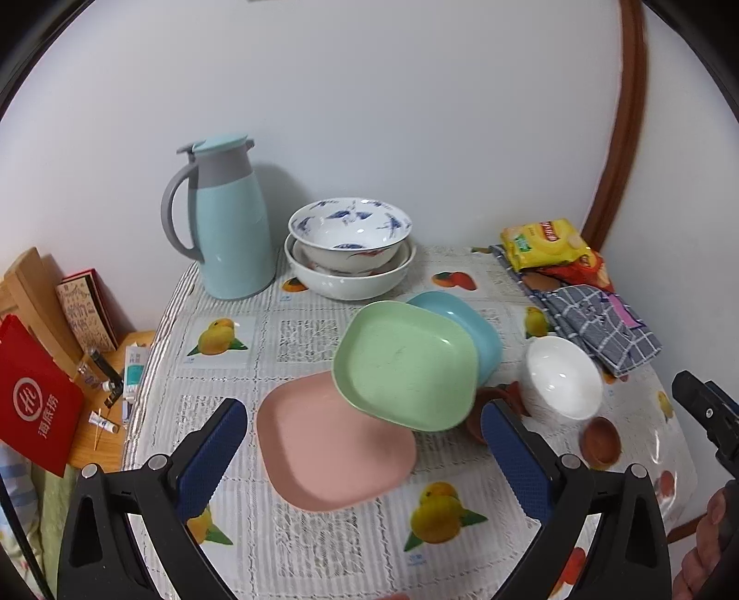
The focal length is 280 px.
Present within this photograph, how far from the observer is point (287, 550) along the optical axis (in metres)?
0.19

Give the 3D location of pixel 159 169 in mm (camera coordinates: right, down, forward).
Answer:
(-364, -270, 350)

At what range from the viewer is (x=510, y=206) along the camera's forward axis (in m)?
0.53

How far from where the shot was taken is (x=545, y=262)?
46.1cm

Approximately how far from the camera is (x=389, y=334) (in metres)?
0.32

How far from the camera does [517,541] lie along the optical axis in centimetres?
19.0

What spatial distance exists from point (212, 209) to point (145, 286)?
0.36 m

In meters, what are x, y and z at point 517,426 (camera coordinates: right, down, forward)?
(0.054, 0.037, 0.085)

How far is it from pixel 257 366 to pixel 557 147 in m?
0.72

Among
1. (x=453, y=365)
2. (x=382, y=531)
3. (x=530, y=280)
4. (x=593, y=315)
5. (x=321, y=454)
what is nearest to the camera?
(x=382, y=531)

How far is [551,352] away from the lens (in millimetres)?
315

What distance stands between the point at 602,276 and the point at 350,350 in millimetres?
558

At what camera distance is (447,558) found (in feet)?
0.61

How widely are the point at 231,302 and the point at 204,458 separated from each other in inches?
14.88

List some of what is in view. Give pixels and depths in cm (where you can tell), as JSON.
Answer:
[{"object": "pink plate", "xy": [333, 442], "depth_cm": 26.4}, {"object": "light-blue thermos jug", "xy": [226, 217], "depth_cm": 32.2}, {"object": "red box", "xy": [32, 402]}, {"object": "blue-patterned bowl", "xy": [349, 232], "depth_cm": 47.4}, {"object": "bigger white bowl", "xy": [350, 282], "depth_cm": 35.0}, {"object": "green square plate", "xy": [407, 365], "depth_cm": 29.9}]

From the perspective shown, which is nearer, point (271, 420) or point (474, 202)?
point (271, 420)

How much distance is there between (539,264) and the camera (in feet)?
1.54

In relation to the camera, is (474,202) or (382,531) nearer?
(382,531)
